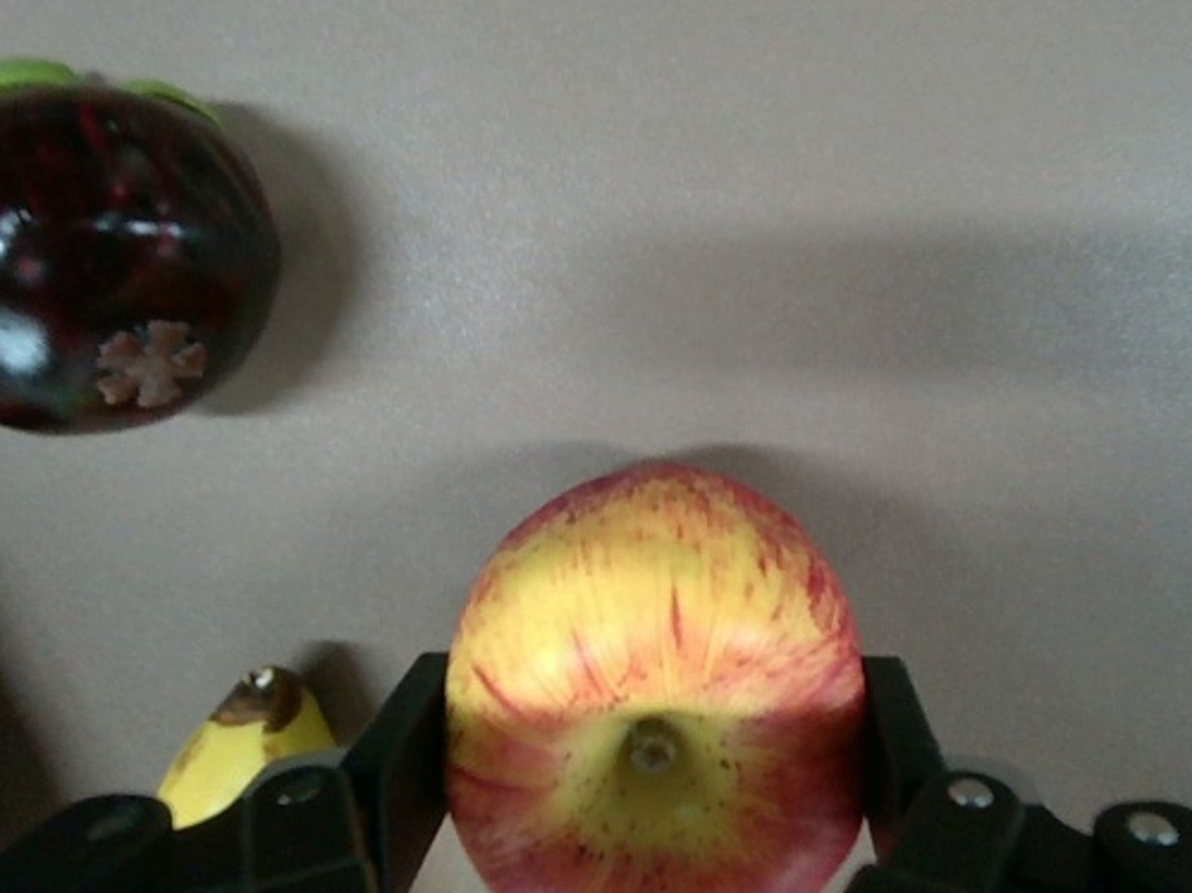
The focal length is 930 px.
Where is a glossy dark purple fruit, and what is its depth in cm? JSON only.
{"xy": [113, 242], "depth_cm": 14.2}
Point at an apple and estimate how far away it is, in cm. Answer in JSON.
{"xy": [653, 696], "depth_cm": 12.9}
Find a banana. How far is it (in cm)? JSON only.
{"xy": [271, 719], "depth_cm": 17.4}
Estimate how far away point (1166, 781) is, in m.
0.199
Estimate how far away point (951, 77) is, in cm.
18.5
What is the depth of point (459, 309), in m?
0.190
